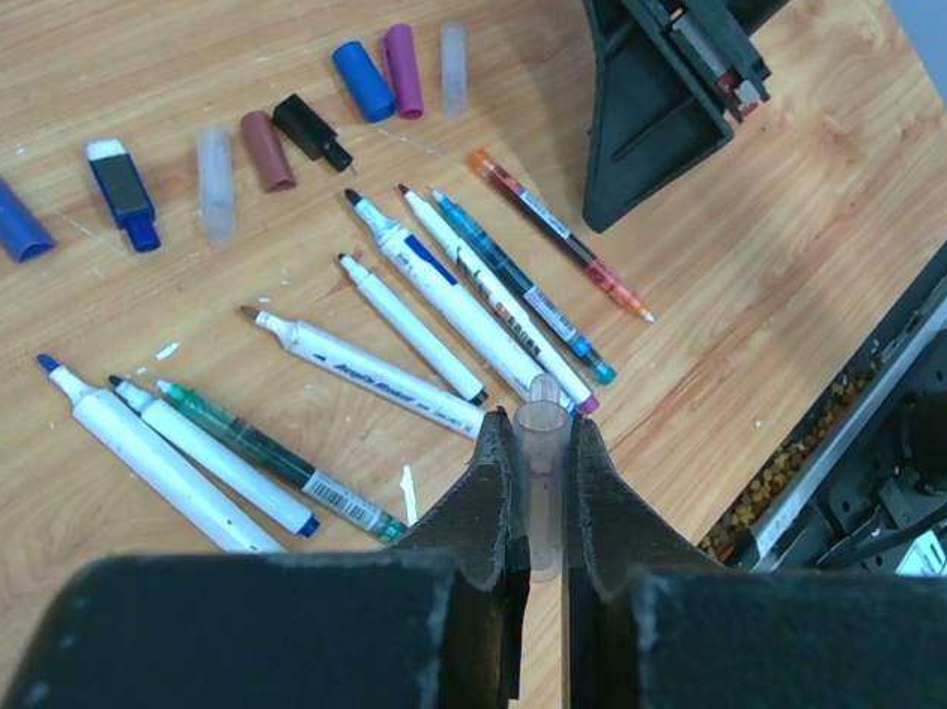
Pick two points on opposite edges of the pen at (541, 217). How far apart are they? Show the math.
Actual size ≈ 12.3 cm
Endpoints: (473, 154), (653, 320)
Size in pixels = √((653 − 473)² + (320 − 154)²) = 245 px
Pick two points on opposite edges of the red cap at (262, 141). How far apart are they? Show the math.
Actual size ≈ 3.2 cm
Endpoints: (251, 113), (281, 190)
Size in pixels = √((281 − 251)² + (190 − 113)²) = 83 px
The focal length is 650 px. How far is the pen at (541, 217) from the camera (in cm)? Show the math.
Distance from the camera = focal length × actual size / size in pixels = 650 × 12.3 / 245 = 32.6 cm
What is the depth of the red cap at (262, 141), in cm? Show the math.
Distance from the camera = focal length × actual size / size in pixels = 650 × 3.2 / 83 = 25.1 cm
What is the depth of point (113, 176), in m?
0.22
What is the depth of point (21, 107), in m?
0.23
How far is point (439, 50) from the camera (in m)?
0.31
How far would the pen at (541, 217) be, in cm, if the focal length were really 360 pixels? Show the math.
Distance from the camera = focal length × actual size / size in pixels = 360 × 12.3 / 245 = 18.1 cm
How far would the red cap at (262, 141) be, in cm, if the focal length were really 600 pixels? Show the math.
Distance from the camera = focal length × actual size / size in pixels = 600 × 3.2 / 83 = 23.1 cm
